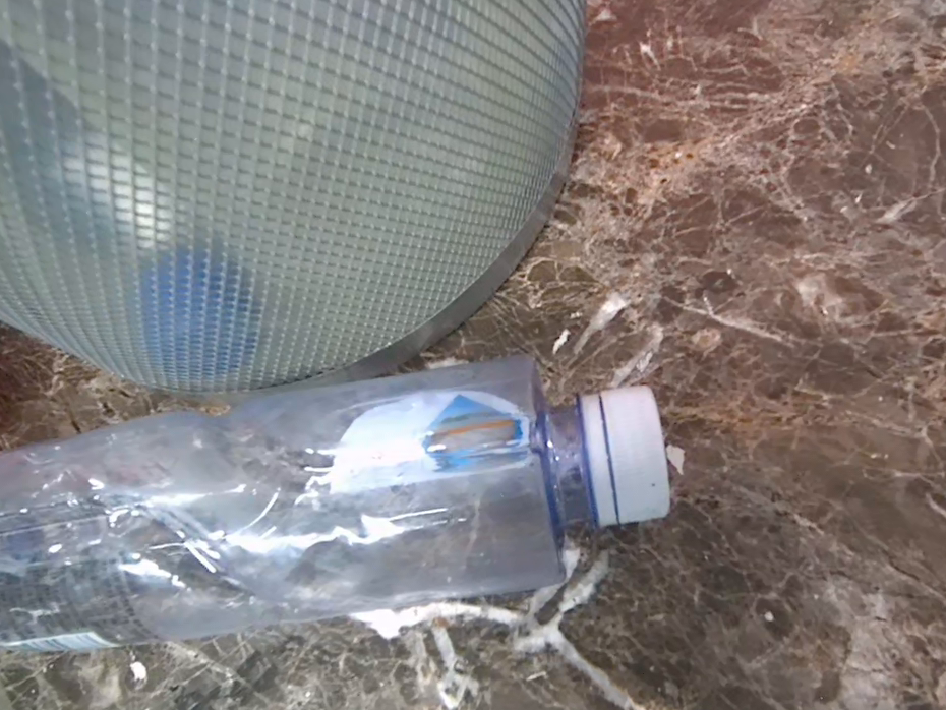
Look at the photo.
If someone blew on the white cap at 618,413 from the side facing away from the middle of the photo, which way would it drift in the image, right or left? Left
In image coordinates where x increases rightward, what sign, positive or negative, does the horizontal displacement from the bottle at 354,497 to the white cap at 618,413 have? Positive
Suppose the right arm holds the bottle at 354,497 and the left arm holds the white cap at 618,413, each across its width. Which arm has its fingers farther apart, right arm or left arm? Right arm
